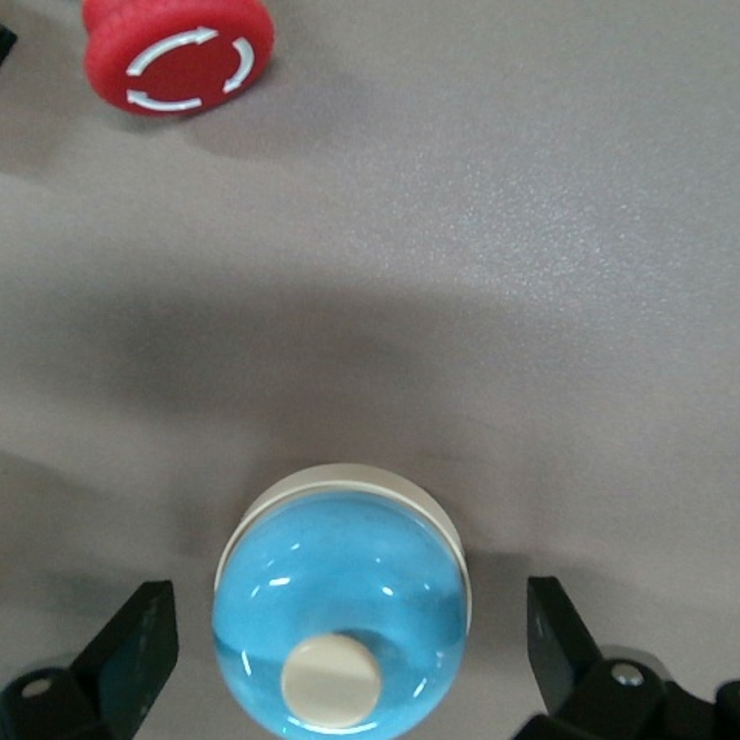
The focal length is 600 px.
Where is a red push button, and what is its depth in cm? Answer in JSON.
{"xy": [162, 57], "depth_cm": 11.4}
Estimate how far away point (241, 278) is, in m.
0.146
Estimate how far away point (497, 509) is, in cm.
15.3
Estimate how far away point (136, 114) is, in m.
0.131
